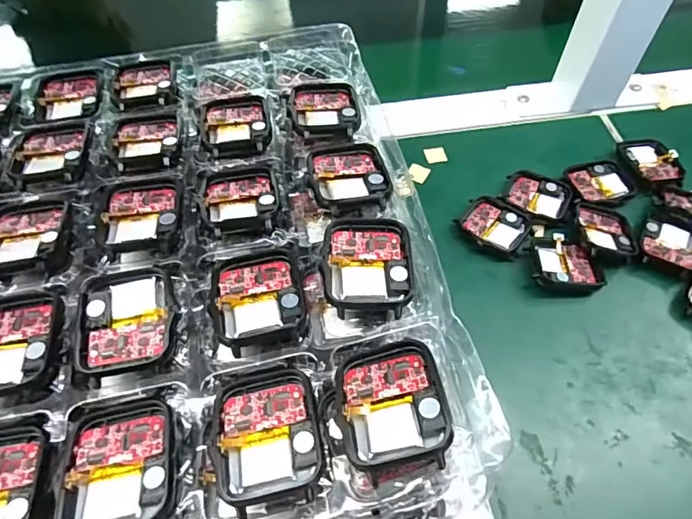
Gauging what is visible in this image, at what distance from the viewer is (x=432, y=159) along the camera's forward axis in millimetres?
359

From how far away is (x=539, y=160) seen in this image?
1.169ft

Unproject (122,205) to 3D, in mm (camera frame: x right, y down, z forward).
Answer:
(-108, -26, 223)

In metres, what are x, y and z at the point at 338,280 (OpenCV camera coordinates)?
(-0.003, 0.009, 0.196)

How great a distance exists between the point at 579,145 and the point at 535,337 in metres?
0.176

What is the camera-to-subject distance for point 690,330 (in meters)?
0.275

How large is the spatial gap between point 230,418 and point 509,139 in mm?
307

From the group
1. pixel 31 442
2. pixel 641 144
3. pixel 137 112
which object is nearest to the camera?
pixel 31 442

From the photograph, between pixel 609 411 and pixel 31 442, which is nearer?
pixel 31 442

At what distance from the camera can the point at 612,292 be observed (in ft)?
0.946

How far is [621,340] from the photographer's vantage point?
10.81 inches

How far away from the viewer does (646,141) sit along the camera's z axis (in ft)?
1.146

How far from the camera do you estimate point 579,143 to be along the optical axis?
1.195 ft

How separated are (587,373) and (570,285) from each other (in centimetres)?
5.3

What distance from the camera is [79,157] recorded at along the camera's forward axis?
24.4cm

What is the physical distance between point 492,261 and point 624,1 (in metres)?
0.193

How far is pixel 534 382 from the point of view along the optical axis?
0.872ft

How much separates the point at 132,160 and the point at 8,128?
0.091 meters

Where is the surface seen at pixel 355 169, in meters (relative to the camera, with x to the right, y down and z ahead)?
(0.005, -0.045, 0.230)

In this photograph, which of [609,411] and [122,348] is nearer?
[122,348]

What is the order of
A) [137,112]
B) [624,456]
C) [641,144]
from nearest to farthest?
[624,456] → [137,112] → [641,144]

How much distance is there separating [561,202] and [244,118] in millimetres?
222

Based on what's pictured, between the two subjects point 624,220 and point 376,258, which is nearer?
point 376,258
